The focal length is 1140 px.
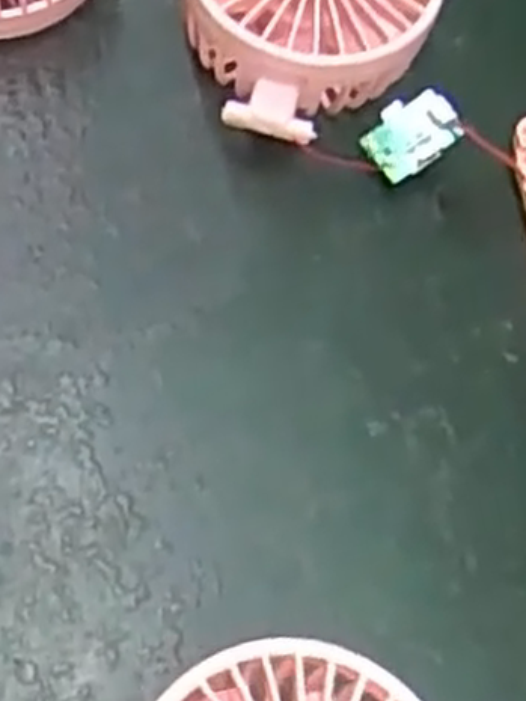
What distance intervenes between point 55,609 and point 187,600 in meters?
0.04

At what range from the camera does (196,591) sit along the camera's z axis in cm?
33.6

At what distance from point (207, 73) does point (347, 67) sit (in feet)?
0.19

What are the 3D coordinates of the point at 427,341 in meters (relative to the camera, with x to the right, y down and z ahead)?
(0.053, -0.003, 0.379)

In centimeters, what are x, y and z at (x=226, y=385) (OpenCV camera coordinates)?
(-1.2, 1.1, 36.5)

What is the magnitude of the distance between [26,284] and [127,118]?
7.4 centimetres

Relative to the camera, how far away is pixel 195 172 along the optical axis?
39.0cm

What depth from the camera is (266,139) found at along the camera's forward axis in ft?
1.26

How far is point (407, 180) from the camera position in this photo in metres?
0.40

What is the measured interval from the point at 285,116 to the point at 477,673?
18.1 centimetres

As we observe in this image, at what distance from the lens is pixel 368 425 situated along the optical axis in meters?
0.36

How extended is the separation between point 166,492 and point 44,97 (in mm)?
147

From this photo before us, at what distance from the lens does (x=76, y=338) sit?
1.187 feet

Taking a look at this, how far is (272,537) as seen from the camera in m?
0.35

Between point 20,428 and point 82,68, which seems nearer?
point 20,428

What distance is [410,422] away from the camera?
1.204 feet

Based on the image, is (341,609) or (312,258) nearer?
(341,609)

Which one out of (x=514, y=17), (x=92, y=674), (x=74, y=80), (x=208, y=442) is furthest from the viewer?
(x=514, y=17)

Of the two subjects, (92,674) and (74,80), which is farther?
(74,80)

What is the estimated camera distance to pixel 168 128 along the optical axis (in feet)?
1.30

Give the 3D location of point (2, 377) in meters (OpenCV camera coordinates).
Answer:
(-0.082, 0.009, 0.354)

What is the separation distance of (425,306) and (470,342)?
1.9 cm

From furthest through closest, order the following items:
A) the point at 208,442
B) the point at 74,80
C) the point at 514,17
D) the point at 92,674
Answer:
the point at 514,17
the point at 74,80
the point at 208,442
the point at 92,674
